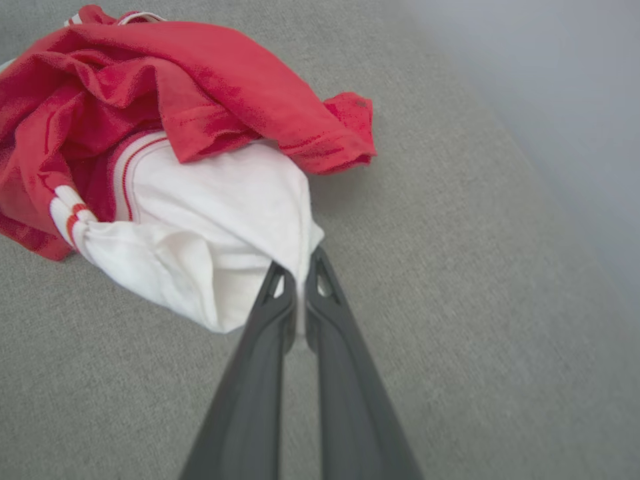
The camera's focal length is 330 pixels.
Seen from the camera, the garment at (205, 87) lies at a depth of 5.3 in.
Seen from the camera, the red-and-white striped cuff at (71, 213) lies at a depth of 4.4 in.
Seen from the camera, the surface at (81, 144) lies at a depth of 5.2 in.
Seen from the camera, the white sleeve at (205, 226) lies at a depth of 4.5 in.
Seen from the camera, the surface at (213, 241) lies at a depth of 4.4 in.
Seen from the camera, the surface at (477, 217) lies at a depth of 9.9 in.
